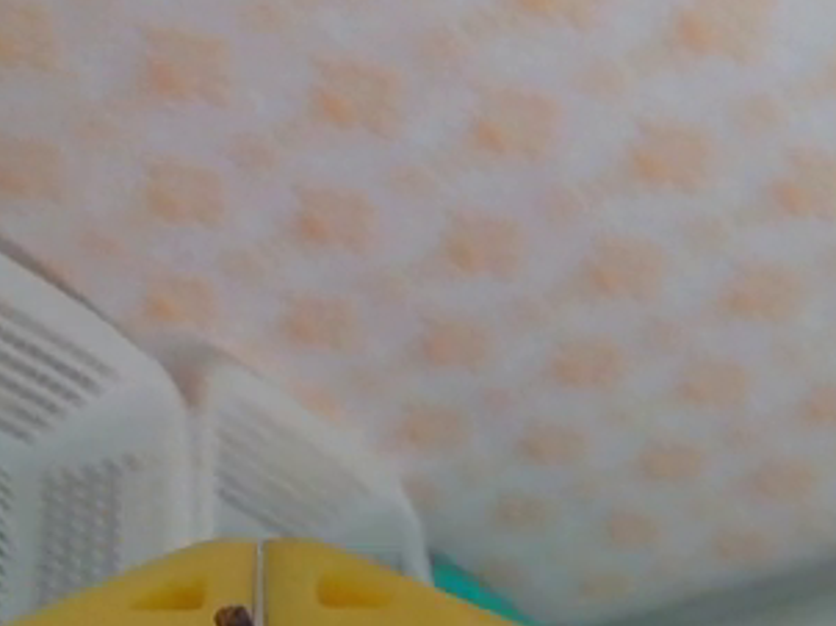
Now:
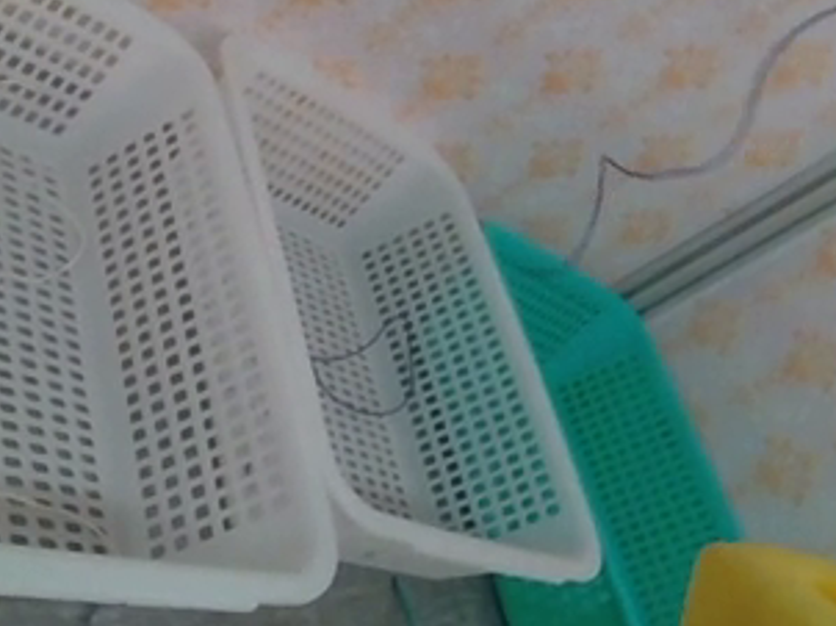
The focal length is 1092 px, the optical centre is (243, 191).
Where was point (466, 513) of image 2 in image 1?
out of view
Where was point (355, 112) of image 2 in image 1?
[328, 442]
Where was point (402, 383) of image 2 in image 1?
out of view
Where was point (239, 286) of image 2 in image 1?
out of view
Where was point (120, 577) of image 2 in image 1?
out of view
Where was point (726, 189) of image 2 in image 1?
[689, 570]
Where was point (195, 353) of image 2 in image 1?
out of view
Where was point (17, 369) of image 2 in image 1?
out of view
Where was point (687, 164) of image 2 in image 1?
[653, 542]
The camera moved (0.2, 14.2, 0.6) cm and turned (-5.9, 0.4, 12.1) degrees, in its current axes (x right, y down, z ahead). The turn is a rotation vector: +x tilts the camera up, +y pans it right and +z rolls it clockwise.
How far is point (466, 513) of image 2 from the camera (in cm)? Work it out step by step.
Same point in image 1: out of view, so can't triangulate
Depth ~ 72.4 cm
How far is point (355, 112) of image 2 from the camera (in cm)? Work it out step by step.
Same point in image 1: (328, 442)
Lens distortion: small
Corrected for the turn = (328, 442) rotated by (5.9, -0.4, -12.1) degrees = (357, 305)
Disparity in y = 305 - 112 = 193 px
Pixels from centre = 305 - 191 = 114 px
Depth = (focal length * move down - pixels from centre * move ahead) / disparity = (1092 * 14.2 - 114 * 0.6) / 193 = (15506.4 - 68.4) / 193 = 15438 / 193 = 80.0 cm
